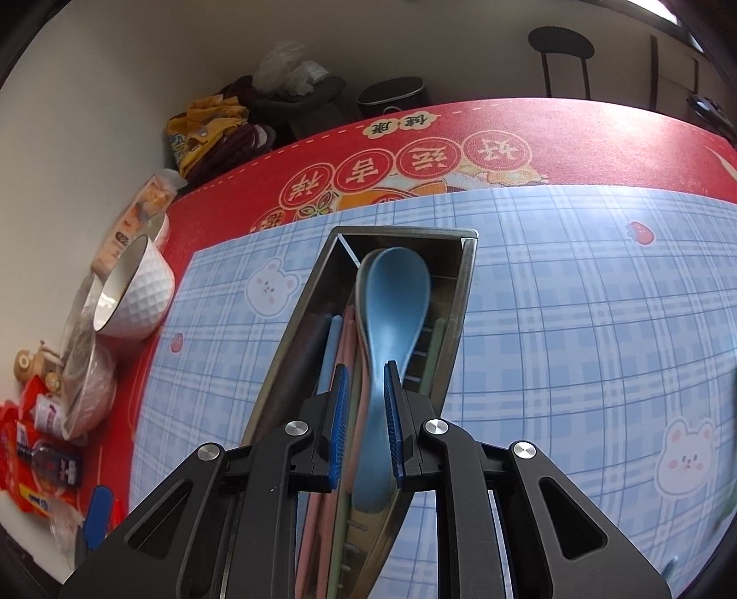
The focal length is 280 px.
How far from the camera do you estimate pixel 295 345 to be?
0.162 m

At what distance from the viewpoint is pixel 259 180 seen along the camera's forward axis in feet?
1.233

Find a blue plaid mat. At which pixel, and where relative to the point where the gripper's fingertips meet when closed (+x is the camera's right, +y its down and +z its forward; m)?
[576,323], offset (0.129, -0.026, 0.008)

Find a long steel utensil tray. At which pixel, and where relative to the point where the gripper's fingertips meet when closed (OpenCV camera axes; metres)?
(465, 295), offset (0.049, -0.042, 0.004)

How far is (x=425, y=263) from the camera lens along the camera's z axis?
0.578 ft

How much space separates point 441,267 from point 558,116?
0.287 metres

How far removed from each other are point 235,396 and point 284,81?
0.914 m

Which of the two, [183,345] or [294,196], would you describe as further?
[294,196]

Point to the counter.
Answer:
(599, 138)

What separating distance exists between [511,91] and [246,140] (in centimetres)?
92.6

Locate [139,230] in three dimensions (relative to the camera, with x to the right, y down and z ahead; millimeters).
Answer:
(-482, -164, 457)

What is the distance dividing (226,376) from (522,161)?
1.088ft

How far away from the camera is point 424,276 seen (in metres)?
0.170

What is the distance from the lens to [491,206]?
20.2cm

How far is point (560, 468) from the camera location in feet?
0.345

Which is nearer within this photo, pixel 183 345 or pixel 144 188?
pixel 183 345

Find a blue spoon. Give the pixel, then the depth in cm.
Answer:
(392, 304), 16.1 cm

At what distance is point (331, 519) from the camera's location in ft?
0.429

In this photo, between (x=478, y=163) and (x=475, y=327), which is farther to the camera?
(x=478, y=163)

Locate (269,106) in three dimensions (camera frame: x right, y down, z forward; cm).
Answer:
(-27.7, -58.7, 65.4)

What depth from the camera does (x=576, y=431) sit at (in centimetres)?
11.1
